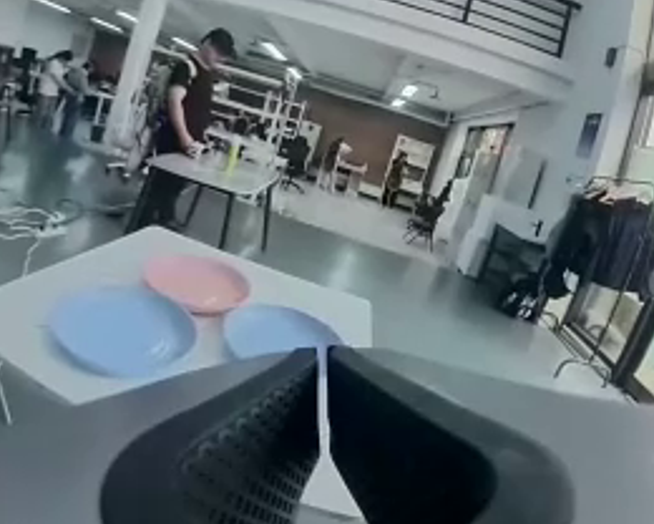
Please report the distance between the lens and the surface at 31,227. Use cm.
220.3 centimeters
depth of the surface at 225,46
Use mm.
2409 millimeters
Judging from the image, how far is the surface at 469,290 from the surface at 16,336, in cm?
411.4 centimeters
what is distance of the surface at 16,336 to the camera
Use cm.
52.3 centimeters
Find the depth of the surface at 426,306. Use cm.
340.6 centimeters
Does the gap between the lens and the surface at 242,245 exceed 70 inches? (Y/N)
Y
